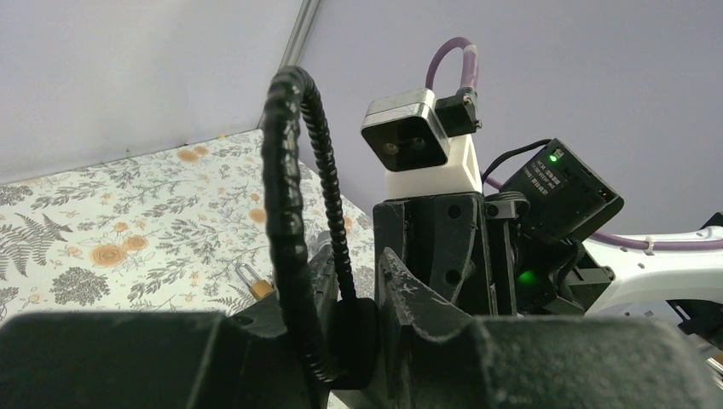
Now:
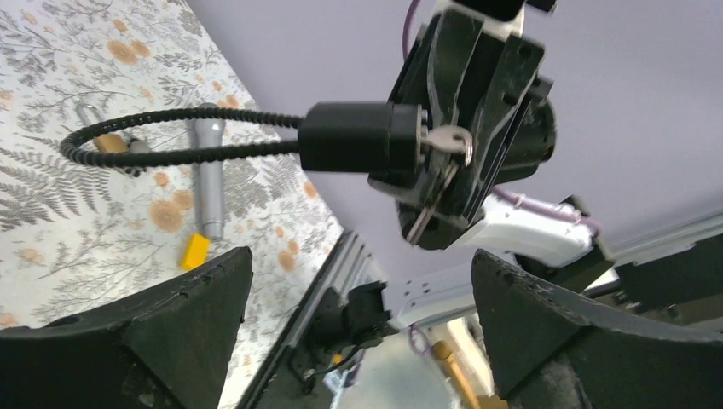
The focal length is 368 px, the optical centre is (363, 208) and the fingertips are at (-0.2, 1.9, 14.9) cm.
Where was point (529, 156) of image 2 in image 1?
[585, 208]
